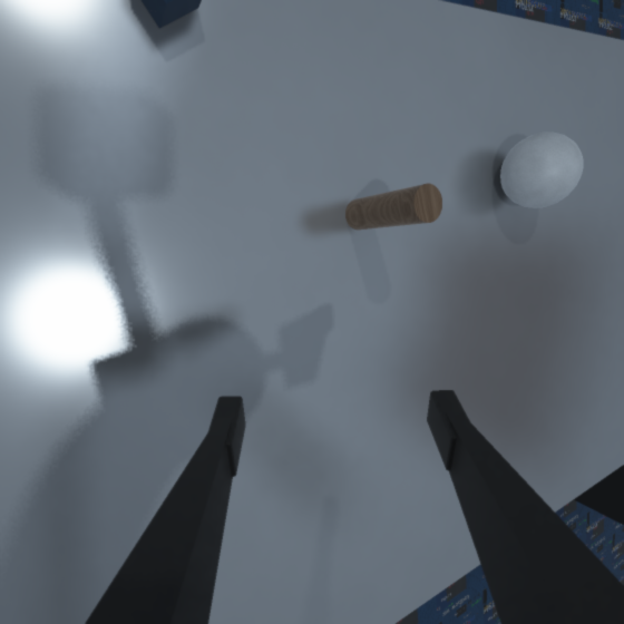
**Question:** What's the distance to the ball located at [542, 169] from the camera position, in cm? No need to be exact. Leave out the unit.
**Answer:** 34

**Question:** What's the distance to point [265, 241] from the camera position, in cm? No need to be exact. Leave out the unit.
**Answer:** 29

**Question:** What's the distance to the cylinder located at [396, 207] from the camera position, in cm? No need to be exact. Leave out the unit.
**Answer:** 26

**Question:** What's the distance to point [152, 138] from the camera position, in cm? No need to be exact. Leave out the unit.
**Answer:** 25

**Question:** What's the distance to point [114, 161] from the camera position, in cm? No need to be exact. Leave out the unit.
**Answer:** 24

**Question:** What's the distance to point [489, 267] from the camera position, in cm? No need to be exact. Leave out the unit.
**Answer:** 41

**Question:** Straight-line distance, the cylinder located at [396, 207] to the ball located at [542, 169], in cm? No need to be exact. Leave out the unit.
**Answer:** 17

